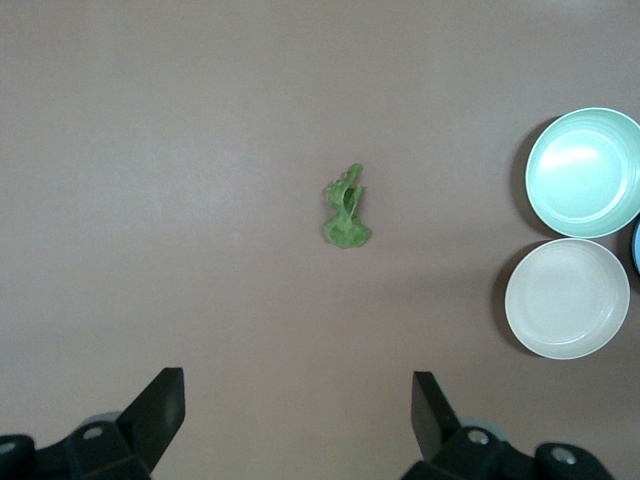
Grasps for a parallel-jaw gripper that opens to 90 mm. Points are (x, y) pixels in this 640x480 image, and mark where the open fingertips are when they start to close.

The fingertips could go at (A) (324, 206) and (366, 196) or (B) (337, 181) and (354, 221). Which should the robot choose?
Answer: A

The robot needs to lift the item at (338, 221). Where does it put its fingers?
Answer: [[320, 218], [364, 202]]

